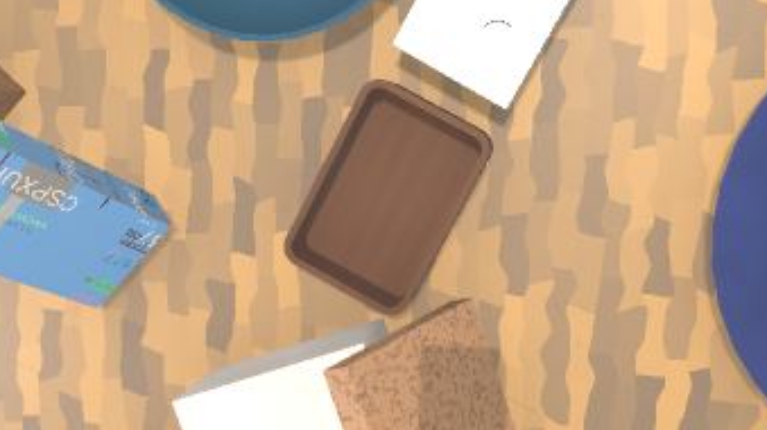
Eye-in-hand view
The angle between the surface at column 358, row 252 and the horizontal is 0°.
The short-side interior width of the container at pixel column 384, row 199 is 5.7 centimetres.
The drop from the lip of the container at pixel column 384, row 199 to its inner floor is 2.9 centimetres.
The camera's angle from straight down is 11°.
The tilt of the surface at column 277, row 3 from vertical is 52°.
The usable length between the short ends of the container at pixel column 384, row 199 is 8.7 centimetres.
